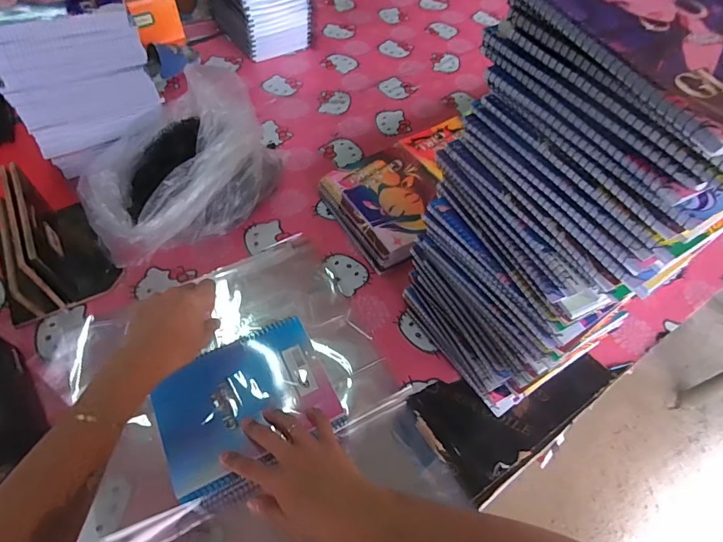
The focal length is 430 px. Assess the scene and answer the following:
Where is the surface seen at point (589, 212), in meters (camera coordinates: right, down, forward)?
(0.173, -0.044, 0.326)

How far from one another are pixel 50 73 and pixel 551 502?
1.682m

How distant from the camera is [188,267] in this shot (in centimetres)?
69.6

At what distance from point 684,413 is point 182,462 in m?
1.772

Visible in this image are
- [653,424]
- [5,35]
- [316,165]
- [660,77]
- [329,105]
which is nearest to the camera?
[660,77]

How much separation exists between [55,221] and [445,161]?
0.669 metres

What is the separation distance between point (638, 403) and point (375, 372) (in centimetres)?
140.1

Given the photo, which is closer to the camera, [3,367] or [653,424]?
[3,367]

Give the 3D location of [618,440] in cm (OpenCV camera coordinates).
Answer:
(88.7, 58.5, 148.1)

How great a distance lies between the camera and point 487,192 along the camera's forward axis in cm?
40.5

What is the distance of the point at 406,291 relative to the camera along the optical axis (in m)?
0.636

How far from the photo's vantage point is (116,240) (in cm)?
63.3

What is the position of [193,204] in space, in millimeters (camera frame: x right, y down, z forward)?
(-248, -99, 639)

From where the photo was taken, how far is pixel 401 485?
1.746 feet

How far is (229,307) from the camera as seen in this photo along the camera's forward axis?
655 millimetres

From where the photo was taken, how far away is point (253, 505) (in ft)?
1.546

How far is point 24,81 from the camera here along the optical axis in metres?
0.653

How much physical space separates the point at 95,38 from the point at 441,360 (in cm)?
71.7

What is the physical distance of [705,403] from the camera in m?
1.570

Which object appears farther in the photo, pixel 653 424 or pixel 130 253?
pixel 653 424

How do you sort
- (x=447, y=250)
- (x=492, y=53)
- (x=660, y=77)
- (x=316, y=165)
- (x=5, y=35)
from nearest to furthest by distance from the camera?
(x=660, y=77)
(x=492, y=53)
(x=447, y=250)
(x=5, y=35)
(x=316, y=165)

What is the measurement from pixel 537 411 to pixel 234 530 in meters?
0.419
